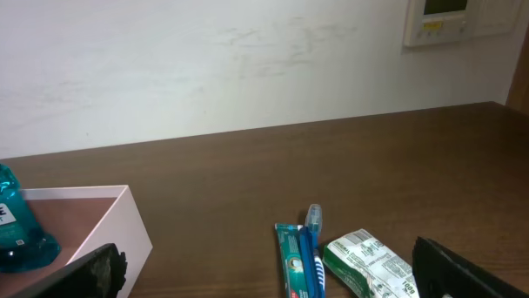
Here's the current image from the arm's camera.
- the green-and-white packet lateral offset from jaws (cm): right by 10.3
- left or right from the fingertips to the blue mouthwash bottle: left
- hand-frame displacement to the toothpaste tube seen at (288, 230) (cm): right by 3.6 / down by 14.4 / forward by 19.1
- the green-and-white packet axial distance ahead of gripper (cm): 10.9
